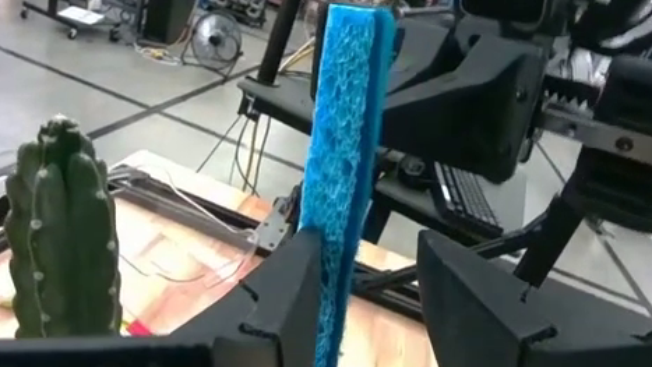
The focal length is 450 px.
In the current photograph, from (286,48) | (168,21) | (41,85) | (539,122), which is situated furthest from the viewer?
(168,21)

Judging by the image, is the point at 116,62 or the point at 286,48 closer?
the point at 286,48

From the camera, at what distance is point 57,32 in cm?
390.2

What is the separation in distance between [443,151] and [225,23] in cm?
448.3

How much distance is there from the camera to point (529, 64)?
172mm

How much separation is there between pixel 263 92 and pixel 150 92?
8.594 feet

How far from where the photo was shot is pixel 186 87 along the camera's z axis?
147.04 inches

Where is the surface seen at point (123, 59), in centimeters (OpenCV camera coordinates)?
(-172.9, -106.3, 383.0)

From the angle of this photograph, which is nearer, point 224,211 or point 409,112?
point 409,112

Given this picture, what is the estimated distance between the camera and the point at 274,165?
9.960 feet

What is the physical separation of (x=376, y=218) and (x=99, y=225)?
964mm

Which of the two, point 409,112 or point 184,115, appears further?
point 184,115

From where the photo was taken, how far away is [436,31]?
0.649 feet

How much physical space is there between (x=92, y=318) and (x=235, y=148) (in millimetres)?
2857

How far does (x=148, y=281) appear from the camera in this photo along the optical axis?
2.167 feet

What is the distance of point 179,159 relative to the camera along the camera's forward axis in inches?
107.41

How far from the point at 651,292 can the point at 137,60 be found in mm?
4337

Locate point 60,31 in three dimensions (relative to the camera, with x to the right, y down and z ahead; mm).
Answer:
(-2353, -1351, 3959)

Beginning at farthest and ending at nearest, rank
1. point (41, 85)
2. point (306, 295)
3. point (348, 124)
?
point (41, 85), point (348, 124), point (306, 295)

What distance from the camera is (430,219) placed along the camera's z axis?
1026mm

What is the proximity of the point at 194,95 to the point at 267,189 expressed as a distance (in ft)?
4.550

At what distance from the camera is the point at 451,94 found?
16.6 cm

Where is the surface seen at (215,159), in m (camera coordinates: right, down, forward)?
(-0.695, -0.151, 2.860)
